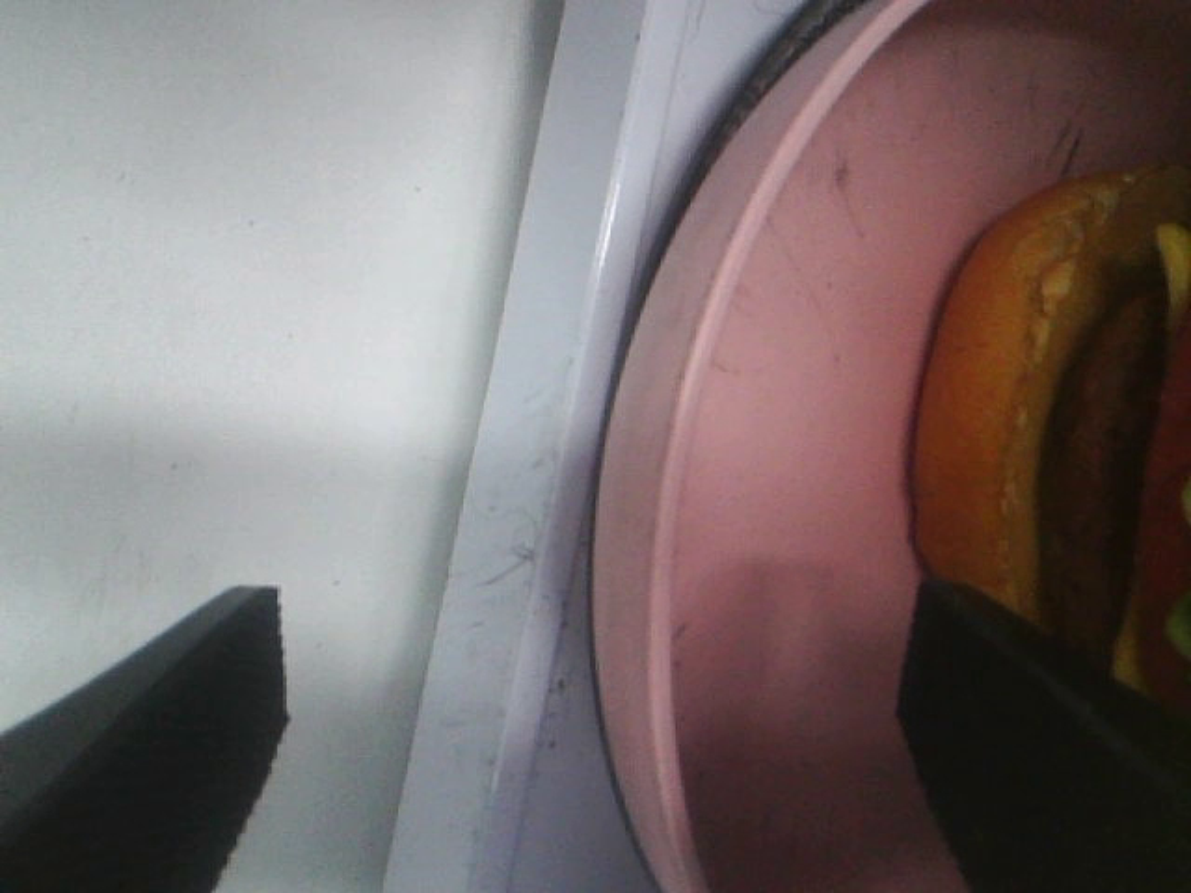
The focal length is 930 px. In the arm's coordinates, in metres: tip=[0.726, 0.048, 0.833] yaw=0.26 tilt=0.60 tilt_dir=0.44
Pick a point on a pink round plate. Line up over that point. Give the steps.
Pink round plate: pixel (758, 572)
Going straight down, the gripper lands at: (596, 651)
Gap right in the image ≈ 0.051 m
Gap up in the image ≈ -0.010 m, after correcting for the viewing angle (in raw pixels, the point is above the landing spot)
Image right, in the arm's axes = (cos(yaw), sin(yaw)) = (cos(0.26), sin(0.26)) = (0.966, 0.257)
Image up, in the arm's axes = (-sin(yaw), cos(yaw)) = (-0.257, 0.966)
Move = gap right × image right + gap up × image up = 0.051 × (0.966, 0.257) + (-0.010) × (-0.257, 0.966) = (0.052, 0.003) m
Goal = tip + move = (0.726, 0.048) + (0.052, 0.003) = (0.778, 0.051) m
Length of the move = √(0.052² + 0.003²) = 0.052 m
Lined up to begin with (within 0.02 m)? 0.052 ≥ 0.02, so no
